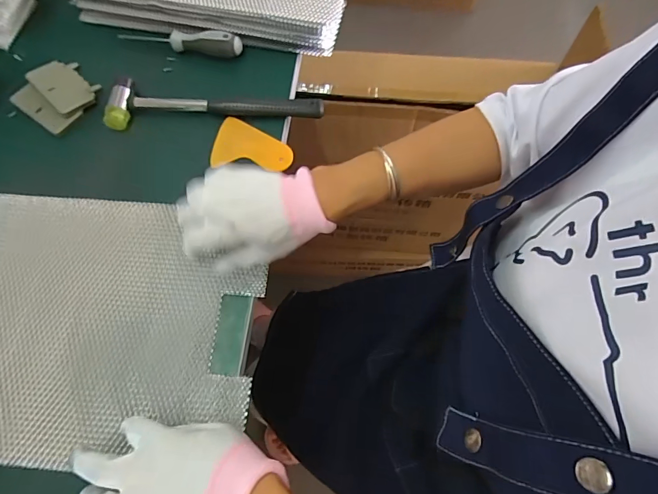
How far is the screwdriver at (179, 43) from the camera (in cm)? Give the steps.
Edge pixels: (118, 35), (243, 49)
Actual size across the line of sight ~ 15.4 cm
Size in the image = sqrt((243 - 118)**2 + (49 - 35)**2) = 126 px
Focal length ~ 390 px
Depth = focal length * actual size / size in the image = 390 * 15.4 / 126 = 47.7 cm
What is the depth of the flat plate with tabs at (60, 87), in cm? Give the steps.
Edge pixels: (42, 65), (83, 107)
Actual size across the line of sight ~ 6.9 cm
Size in the image = sqrt((83 - 42)**2 + (107 - 65)**2) = 59 px
Depth = focal length * actual size / size in the image = 390 * 6.9 / 59 = 45.6 cm
